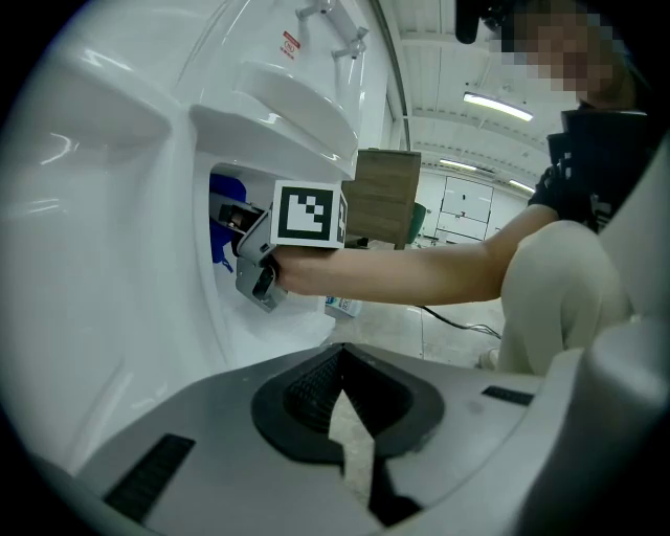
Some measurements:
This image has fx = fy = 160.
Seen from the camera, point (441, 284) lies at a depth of 15.8 cm.
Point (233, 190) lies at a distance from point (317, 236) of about 14.8 cm.
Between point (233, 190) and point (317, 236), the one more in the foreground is point (317, 236).
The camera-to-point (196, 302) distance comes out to 11.8 cm.
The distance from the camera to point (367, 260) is 16.9 cm.
